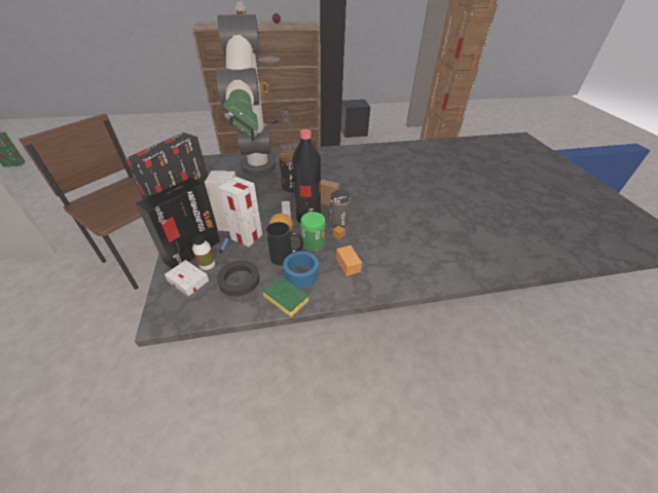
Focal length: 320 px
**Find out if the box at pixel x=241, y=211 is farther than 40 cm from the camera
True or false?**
True

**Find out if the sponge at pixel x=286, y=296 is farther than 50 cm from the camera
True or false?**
True

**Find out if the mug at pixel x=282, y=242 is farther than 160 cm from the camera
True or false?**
False

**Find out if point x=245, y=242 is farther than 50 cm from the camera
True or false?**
True

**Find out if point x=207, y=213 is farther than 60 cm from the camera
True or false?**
True

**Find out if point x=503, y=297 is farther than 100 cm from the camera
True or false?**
True

